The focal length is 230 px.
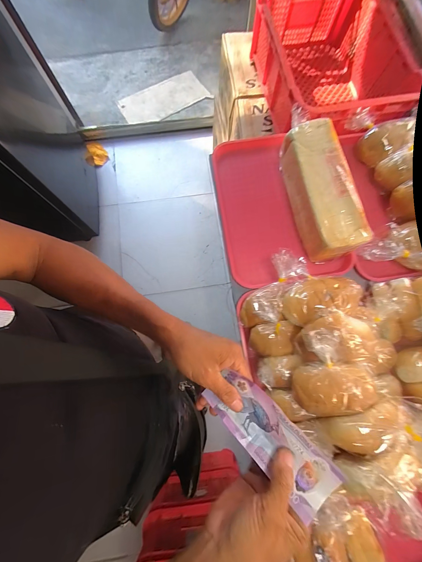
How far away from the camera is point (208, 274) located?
1.329 meters

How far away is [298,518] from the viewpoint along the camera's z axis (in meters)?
0.224

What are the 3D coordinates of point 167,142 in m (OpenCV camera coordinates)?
(-0.289, -0.910, 1.522)

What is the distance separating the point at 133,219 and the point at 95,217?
0.248 m

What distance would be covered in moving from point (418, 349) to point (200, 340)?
0.498 meters

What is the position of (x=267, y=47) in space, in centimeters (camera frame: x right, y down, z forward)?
(17.9, -73.8, 73.4)

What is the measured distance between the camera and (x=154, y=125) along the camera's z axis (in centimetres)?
147.0

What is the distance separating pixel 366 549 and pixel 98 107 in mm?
2552

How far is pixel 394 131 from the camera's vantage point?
0.585 m

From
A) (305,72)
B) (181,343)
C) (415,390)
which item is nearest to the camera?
(181,343)

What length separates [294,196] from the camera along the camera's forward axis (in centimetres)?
57.8

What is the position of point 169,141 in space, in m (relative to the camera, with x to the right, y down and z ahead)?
(-0.277, -0.915, 1.520)

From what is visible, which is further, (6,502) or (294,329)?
(294,329)

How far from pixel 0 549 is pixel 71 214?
110.0cm

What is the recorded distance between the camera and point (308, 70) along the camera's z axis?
2.790 feet

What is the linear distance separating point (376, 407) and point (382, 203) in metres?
0.525

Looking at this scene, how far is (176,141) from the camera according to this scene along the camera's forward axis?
1.539 m

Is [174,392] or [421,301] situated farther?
[421,301]

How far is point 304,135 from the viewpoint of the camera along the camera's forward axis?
52.9 centimetres

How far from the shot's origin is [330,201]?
496 mm

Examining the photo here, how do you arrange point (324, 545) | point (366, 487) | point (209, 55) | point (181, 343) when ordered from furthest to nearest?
point (209, 55) → point (324, 545) → point (366, 487) → point (181, 343)

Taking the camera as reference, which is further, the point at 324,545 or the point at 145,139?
the point at 145,139

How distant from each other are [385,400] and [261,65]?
1.025 metres
